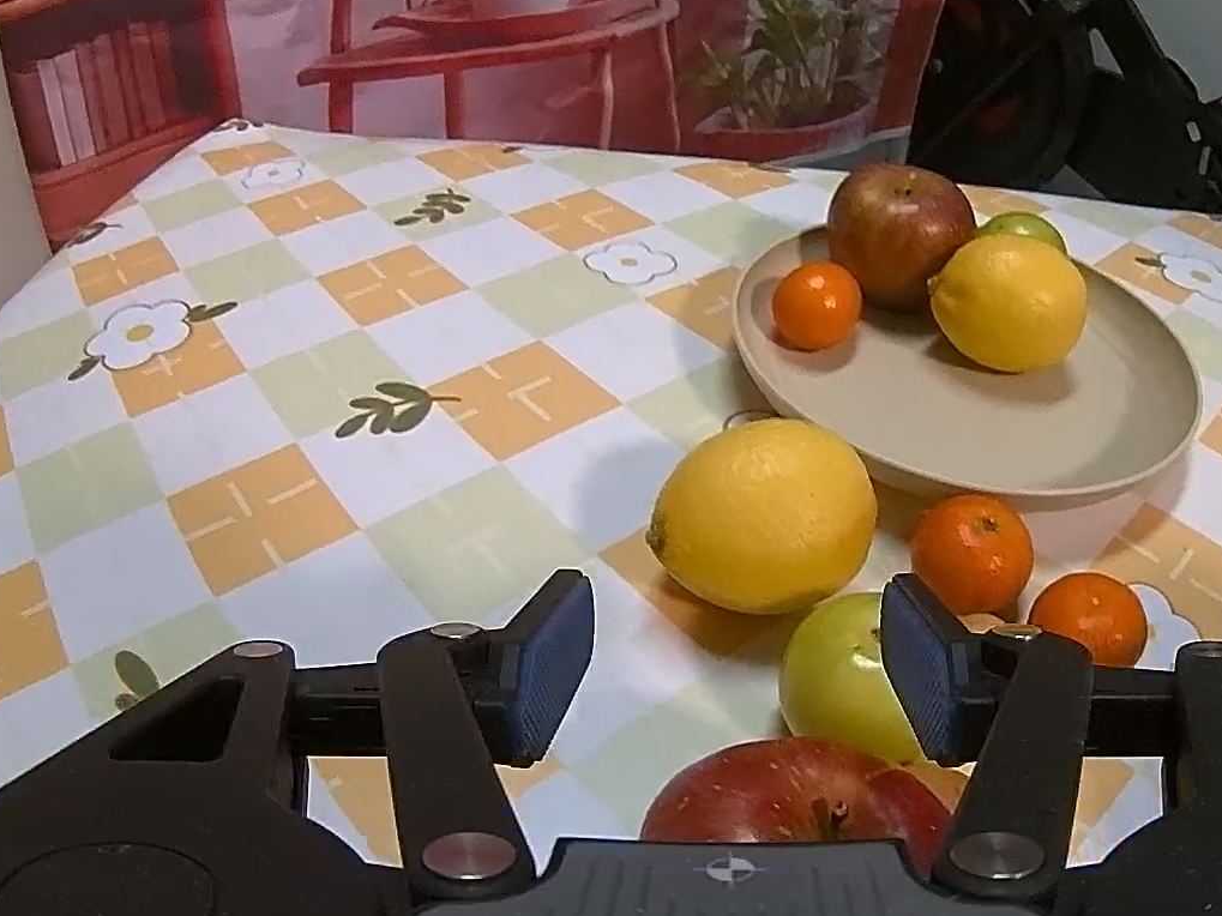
(1) Printing this photo line by line beginning at the top, would the lemon start printing later than the green apple near x=836, y=686?
A) yes
B) no
Solution: B) no
(2) Which vertical edge of the picture, left or right, is nearest to the green apple near x=836, y=686?
A) right
B) left
Solution: A) right
